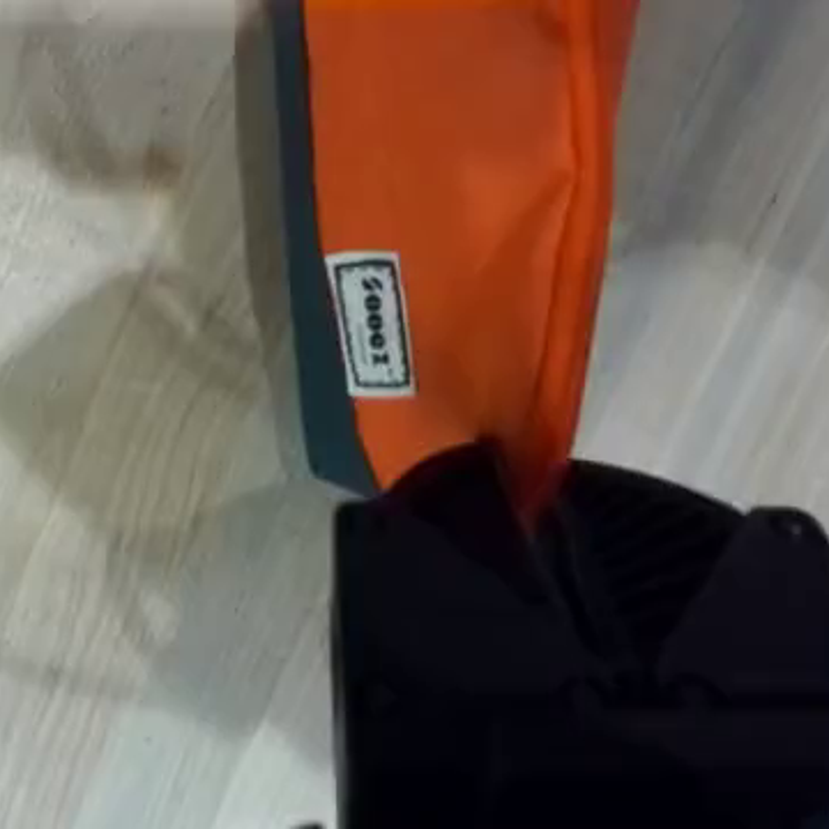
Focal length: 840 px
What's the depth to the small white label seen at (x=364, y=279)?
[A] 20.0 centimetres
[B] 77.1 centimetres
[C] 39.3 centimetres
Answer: A
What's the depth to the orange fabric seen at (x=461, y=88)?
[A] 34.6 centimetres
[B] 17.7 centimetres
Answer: B
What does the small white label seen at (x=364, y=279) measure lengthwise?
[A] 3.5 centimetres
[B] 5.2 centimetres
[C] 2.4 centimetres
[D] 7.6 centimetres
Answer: A
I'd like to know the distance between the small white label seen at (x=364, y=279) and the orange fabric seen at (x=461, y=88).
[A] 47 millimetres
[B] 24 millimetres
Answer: A
